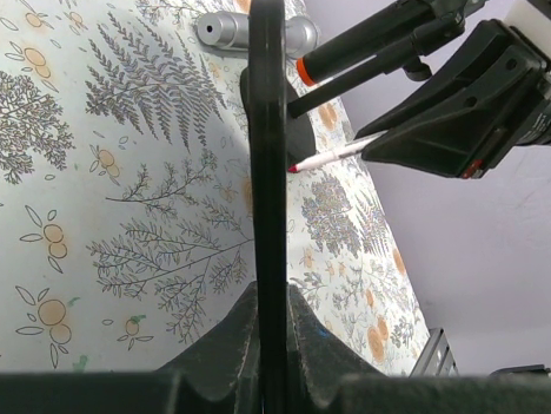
What depth would a depth sensor at the camera report for the spot at pixel 423,158 (m)? A rough figure will do.

0.35 meters.

So how far away from us is the spot at pixel 491,294 in this picture (m)? A rough figure will do.

About 0.70 meters.

In this picture, how far from the camera is the spot at pixel 371,191 (m)? A rough figure will do.

It's 0.70 meters away.

What's the camera depth reading for the spot at pixel 477,313 (m)? A rough figure will do.

It's about 0.72 meters away.

Tell me the distance from the viewpoint to the spot at pixel 443,273. I need it in m. A rough figure will do.

0.73 meters from the camera.

Estimate the camera's range to the spot at pixel 88,267. I need it in m. A rough figure will do.

Depth: 0.22 meters.

How far do you reckon the spot at pixel 443,273 is from the spot at pixel 423,158 (m)? A rough figure will do.

That's roughly 0.44 meters.

Estimate the distance from the camera to the spot at pixel 154,281. I need it in m. A rough figure will do.

0.25 meters from the camera.

